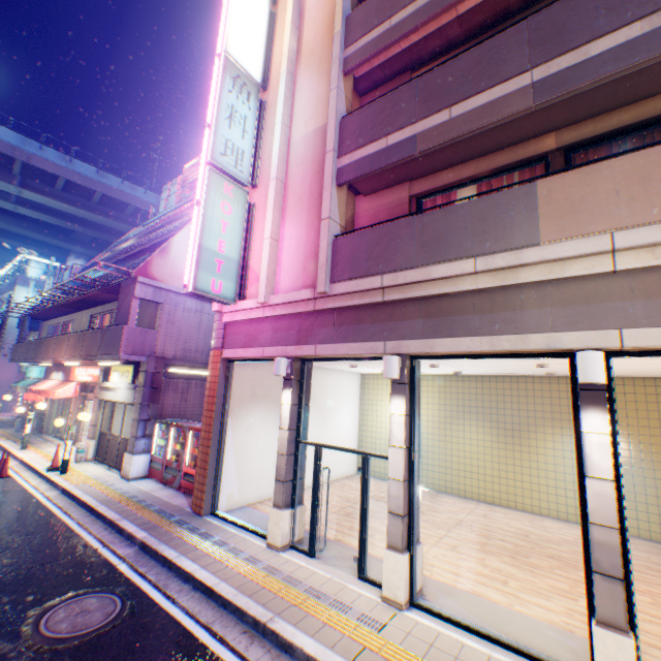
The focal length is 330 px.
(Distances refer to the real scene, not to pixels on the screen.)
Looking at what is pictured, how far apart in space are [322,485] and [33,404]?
75.6ft

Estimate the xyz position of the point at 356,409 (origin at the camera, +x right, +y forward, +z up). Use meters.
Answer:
(1.21, 15.13, -3.62)

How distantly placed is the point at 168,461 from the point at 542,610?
10.8m

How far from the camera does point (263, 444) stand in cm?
1066

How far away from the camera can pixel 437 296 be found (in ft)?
19.8

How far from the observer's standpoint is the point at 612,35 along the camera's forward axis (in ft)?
16.1

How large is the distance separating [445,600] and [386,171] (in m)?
8.75

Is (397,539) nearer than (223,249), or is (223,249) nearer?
(397,539)

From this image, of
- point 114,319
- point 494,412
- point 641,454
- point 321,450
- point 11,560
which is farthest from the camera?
point 114,319

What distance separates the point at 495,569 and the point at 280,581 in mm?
4487

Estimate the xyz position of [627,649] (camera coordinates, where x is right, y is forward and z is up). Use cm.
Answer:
(347, 387, -373)

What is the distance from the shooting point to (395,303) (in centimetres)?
654

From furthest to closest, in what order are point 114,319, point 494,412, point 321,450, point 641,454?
point 114,319 → point 321,450 → point 494,412 → point 641,454

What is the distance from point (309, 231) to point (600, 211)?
5.74 meters

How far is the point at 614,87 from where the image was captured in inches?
215

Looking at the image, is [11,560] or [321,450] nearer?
[11,560]

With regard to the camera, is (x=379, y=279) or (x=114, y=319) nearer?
(x=379, y=279)

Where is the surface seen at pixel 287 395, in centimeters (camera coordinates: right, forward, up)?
(-102, 786, -154)

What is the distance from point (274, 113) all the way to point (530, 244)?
8.87m

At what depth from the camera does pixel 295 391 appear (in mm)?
7926

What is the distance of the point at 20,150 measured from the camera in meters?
33.2

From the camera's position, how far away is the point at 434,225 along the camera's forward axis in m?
6.10

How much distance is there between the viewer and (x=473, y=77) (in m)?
6.16
